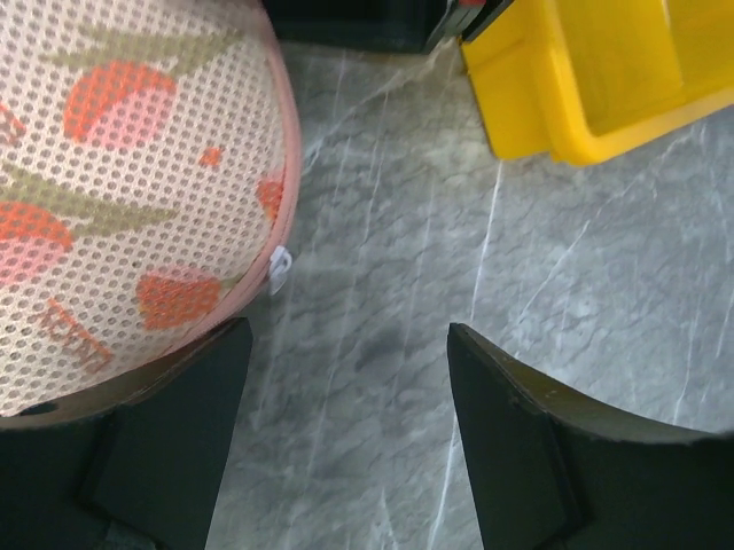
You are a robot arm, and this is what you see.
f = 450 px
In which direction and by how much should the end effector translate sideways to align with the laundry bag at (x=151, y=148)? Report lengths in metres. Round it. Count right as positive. -0.05
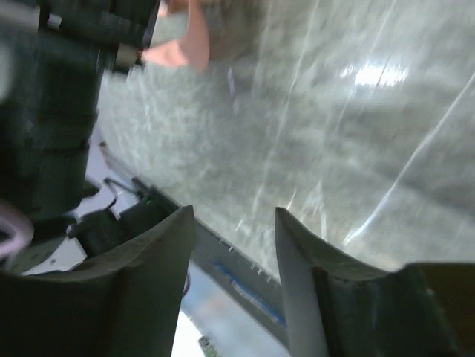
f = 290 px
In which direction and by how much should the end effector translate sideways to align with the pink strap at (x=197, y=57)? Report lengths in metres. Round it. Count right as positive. -0.03
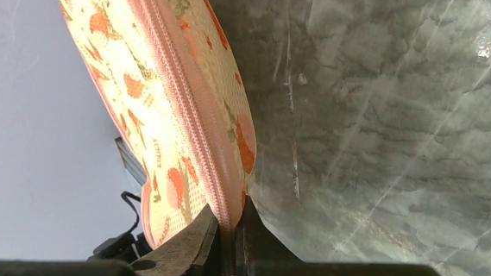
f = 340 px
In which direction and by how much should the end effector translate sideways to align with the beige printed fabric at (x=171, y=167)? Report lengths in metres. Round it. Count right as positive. -0.04
